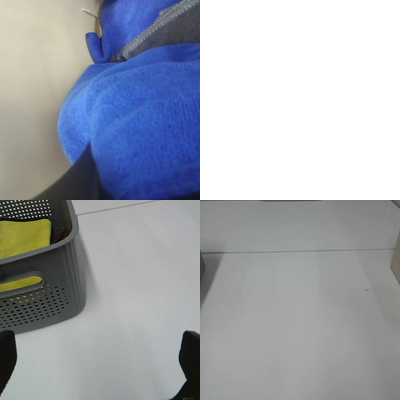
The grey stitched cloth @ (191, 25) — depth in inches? 7.3 inches.
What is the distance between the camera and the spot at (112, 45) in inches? 9.3 inches.
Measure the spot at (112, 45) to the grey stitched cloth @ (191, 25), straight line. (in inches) 3.4 inches.
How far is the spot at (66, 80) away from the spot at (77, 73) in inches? 0.8 inches.
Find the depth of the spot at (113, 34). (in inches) 9.3 inches.
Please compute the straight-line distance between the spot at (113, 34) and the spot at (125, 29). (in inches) 0.7 inches.
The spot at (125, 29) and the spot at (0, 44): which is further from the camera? The spot at (125, 29).
